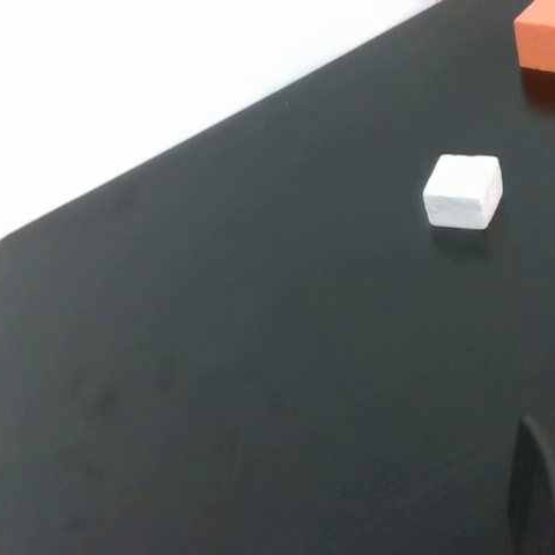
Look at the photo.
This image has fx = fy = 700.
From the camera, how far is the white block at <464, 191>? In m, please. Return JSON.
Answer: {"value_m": 0.394}
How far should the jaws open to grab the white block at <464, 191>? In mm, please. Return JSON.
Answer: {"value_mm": 47}
